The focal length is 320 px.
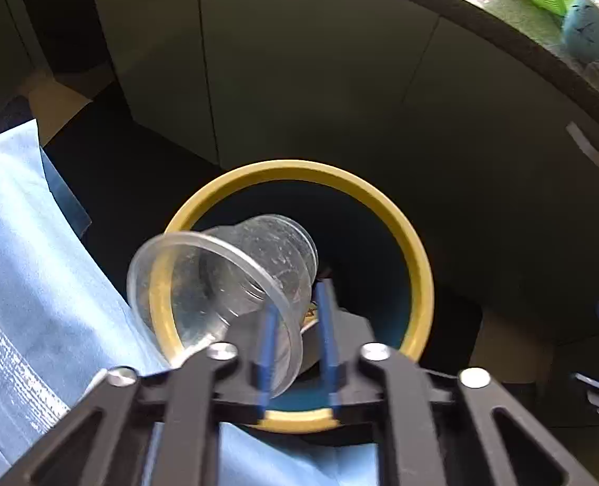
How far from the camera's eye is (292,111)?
0.602 meters

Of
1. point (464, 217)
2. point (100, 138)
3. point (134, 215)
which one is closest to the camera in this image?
point (464, 217)

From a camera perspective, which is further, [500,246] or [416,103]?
[500,246]

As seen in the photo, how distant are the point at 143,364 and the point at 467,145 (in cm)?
52.0

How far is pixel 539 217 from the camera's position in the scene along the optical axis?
1.587 feet

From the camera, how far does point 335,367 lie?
7.7cm

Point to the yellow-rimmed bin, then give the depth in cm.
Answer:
(420,282), 26.2 cm

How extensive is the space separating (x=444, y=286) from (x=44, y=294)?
0.939m

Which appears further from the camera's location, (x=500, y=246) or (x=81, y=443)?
(x=500, y=246)

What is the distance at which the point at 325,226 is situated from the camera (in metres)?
0.346

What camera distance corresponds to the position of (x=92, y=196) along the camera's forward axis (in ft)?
2.988

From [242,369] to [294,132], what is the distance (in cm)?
63.3

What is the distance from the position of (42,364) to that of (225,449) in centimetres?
13.3

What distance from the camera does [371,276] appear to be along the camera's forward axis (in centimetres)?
33.1

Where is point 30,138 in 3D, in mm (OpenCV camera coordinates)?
(-304, -107, 255)

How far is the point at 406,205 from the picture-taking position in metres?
0.672

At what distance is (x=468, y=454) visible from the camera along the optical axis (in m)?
0.050

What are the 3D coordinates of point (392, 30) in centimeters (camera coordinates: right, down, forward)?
(12.9, -28.6, 35.7)
